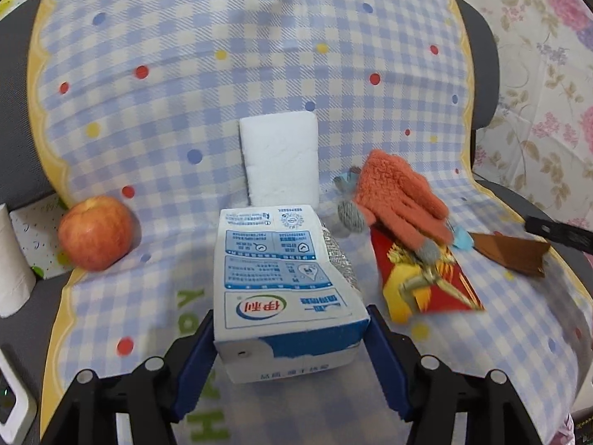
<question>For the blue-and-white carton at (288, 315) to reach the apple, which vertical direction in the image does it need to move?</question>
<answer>Up</answer>
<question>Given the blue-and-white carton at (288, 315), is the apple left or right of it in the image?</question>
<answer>Left</answer>
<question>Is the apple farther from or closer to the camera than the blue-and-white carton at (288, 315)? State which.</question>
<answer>Farther</answer>
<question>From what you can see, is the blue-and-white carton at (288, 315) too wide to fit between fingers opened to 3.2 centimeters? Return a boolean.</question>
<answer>True</answer>
